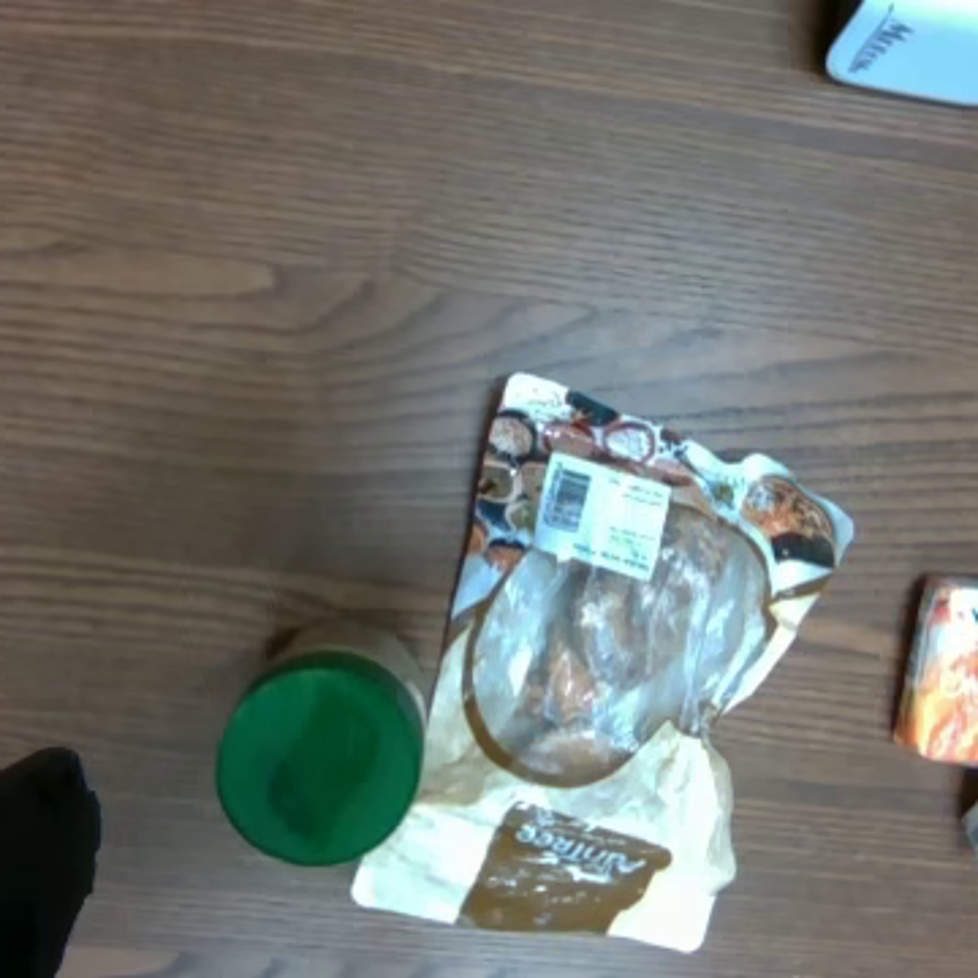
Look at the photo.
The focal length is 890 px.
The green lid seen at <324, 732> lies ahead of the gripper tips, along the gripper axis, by 149 mm.
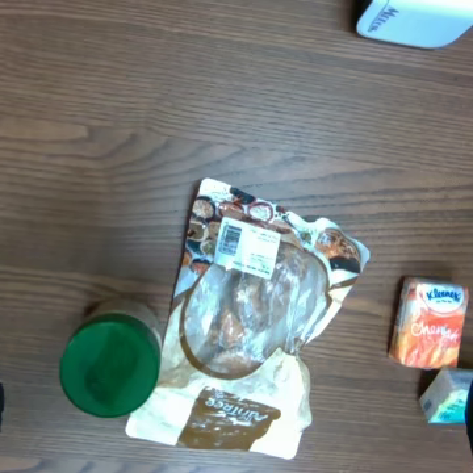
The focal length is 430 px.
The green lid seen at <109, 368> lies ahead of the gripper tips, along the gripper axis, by 143 mm.
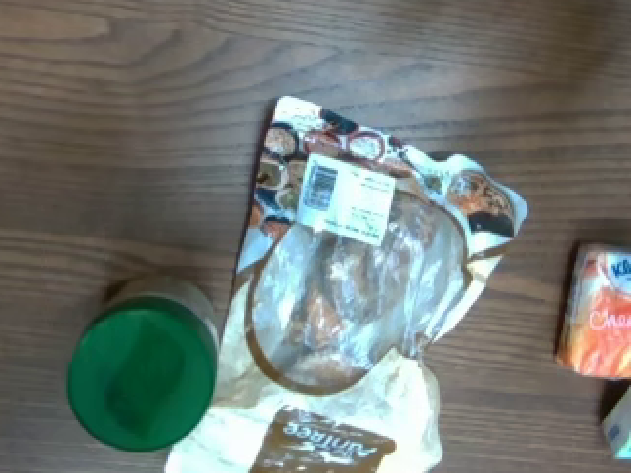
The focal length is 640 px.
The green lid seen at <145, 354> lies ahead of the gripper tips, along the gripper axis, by 148 mm.
